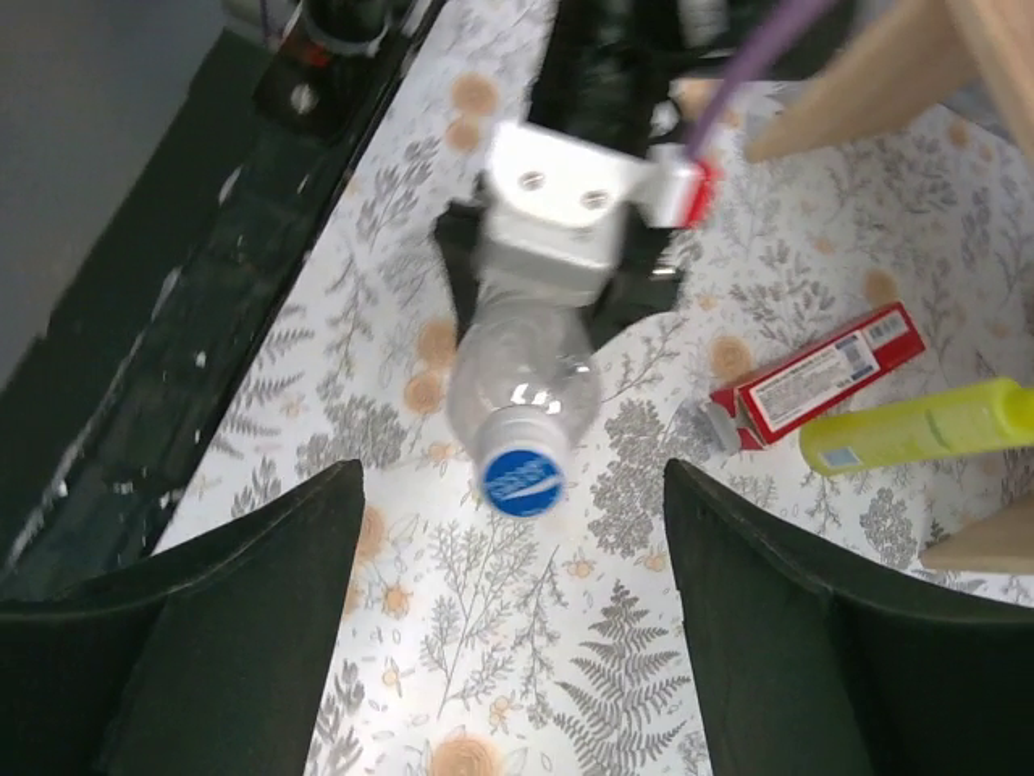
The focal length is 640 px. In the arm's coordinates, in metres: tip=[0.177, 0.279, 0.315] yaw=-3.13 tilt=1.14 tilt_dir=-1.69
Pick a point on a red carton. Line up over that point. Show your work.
Red carton: pixel (755, 411)
Spot straight below the gripper: (472, 494)
Gap right in the picture ≈ 0.257 m
Gap up in the picture ≈ 0.085 m
Picture right, in the arm's axes = (cos(yaw), sin(yaw)) = (cos(-3.13), sin(-3.13)) = (-1.000, -0.012)
Picture up, in the arm's axes = (-sin(yaw), cos(yaw)) = (0.012, -1.000)
Move = gap right × picture right + gap up × picture up = 0.257 × (-1.000, -0.012) + 0.085 × (0.012, -1.000) = (-0.256, -0.088) m
Goal = tip + move = (0.177, 0.279) + (-0.256, -0.088) = (-0.079, 0.191) m
Distance to move = √((-0.256)² + (-0.088)²) = 0.271 m
Lined up to begin with (within 0.02 m)? 0.271 ≥ 0.02, so no
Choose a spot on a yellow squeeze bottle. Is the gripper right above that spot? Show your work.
Yellow squeeze bottle: pixel (986, 416)
Spot straight below the gripper: (472, 494)
Gap right in the picture ≈ 0.328 m
Gap up in the picture ≈ 0.060 m
Picture right, in the arm's axes = (cos(yaw), sin(yaw)) = (cos(-3.13), sin(-3.13)) = (-1.000, -0.012)
Picture up, in the arm's axes = (-sin(yaw), cos(yaw)) = (0.012, -1.000)
Move = gap right × picture right + gap up × picture up = 0.328 × (-1.000, -0.012) + 0.060 × (0.012, -1.000) = (-0.327, -0.064) m
Goal = tip + move = (0.177, 0.279) + (-0.327, -0.064) = (-0.150, 0.215) m
Distance to move = √((-0.327)² + (-0.064)²) = 0.333 m
Lined up (within 0.02 m)? 0.333 ≥ 0.02, so no
